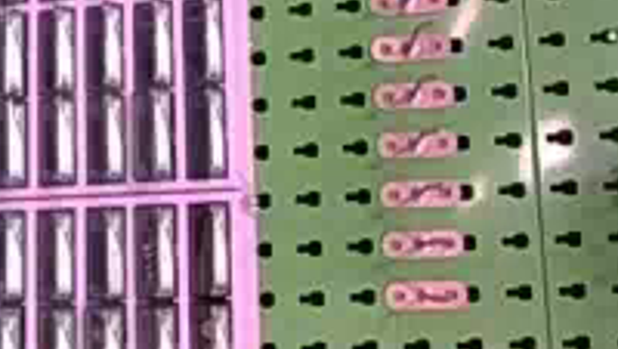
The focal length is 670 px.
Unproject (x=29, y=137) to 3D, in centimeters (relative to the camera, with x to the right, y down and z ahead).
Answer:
(-23.3, -3.1, 53.4)

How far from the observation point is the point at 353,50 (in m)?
0.710

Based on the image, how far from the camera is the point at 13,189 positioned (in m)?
0.527

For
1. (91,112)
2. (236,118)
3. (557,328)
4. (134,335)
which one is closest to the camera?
(134,335)

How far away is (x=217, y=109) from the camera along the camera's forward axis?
53.2 centimetres

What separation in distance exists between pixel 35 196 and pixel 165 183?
0.357 feet

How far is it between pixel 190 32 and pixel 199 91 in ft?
0.168

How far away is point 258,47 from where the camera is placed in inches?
27.54

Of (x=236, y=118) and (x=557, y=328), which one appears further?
(x=557, y=328)

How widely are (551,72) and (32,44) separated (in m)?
0.494

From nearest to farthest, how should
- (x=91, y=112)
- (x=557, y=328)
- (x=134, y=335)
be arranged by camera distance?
(x=134, y=335) < (x=91, y=112) < (x=557, y=328)

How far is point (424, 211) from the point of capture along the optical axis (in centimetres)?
67.5

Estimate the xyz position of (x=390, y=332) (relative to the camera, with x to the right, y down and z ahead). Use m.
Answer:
(0.078, 0.154, 0.658)

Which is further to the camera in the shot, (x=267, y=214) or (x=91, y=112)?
(x=267, y=214)

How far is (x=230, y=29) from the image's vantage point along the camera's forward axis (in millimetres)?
562

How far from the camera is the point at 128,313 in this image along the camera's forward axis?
506 millimetres

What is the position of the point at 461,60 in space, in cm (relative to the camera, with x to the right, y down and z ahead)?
(15.1, -11.5, 69.6)

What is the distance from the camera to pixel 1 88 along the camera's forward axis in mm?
535

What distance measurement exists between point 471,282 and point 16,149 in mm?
438

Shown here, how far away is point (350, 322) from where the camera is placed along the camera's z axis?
0.660m

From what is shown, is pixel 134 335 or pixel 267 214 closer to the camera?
pixel 134 335

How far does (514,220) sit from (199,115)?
331mm

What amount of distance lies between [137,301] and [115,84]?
0.177 meters
